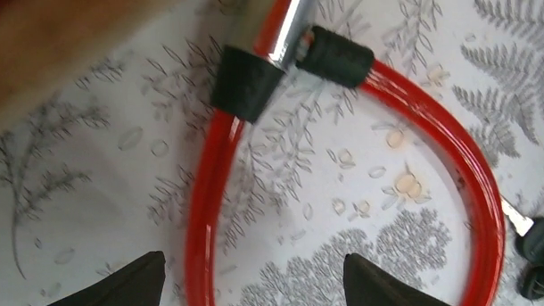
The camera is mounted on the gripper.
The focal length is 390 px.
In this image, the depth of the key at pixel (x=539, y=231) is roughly twenty-two centimetres.
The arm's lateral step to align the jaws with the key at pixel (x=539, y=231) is seventeen centimetres to the right.
